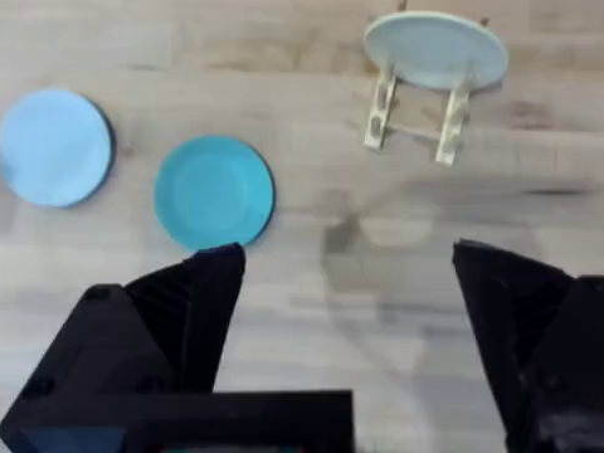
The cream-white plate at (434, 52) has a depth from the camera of 350 millimetres.
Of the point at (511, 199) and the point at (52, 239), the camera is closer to the point at (511, 199).
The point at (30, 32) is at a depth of 482 millimetres.
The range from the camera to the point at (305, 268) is 442 millimetres.
